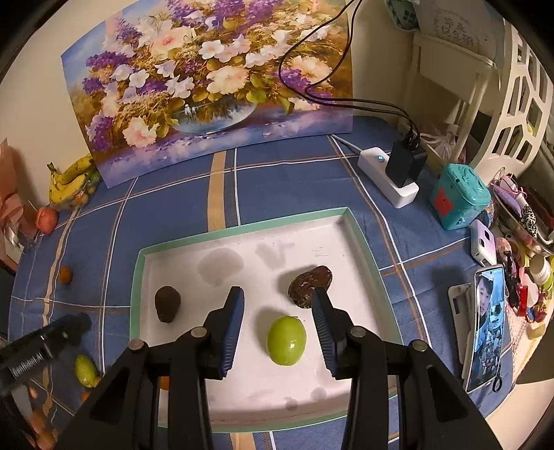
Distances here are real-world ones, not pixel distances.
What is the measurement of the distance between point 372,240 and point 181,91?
406 mm

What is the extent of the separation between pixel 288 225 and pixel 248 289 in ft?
0.305

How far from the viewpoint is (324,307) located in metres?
0.092

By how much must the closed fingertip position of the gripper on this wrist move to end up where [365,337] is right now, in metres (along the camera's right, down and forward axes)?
(0.033, 0.002, -0.060)

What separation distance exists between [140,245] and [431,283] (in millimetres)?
430

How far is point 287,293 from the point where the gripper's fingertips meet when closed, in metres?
0.112

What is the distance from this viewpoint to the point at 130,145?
1.115ft

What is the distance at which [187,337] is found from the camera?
0.070 m

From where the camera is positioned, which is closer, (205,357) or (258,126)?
(205,357)

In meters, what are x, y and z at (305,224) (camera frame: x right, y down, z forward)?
(0.038, -0.017, 0.272)

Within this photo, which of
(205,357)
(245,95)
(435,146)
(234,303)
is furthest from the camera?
(435,146)

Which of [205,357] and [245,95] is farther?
[245,95]

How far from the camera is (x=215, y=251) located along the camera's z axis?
0.895ft

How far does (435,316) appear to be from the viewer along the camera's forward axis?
0.199m

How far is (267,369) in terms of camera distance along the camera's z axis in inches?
7.57

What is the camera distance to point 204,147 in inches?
15.14

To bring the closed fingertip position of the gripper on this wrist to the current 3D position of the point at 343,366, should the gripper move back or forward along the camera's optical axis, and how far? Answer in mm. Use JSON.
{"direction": "back", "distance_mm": 68}

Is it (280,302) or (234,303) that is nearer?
(234,303)

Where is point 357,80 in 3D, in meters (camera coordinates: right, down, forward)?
(0.192, -0.369, 0.371)

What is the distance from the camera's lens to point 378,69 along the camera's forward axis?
1.113 ft

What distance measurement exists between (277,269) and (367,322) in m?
0.123

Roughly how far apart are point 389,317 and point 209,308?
202 mm

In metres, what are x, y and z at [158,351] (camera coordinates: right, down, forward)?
(-0.047, 0.045, 0.066)

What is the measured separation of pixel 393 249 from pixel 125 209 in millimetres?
465

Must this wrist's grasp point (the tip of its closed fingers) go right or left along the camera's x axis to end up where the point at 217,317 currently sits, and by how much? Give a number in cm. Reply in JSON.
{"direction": "left", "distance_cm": 2.6}

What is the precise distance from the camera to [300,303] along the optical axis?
0.680ft

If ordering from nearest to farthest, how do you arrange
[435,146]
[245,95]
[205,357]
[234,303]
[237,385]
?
[205,357]
[234,303]
[237,385]
[245,95]
[435,146]
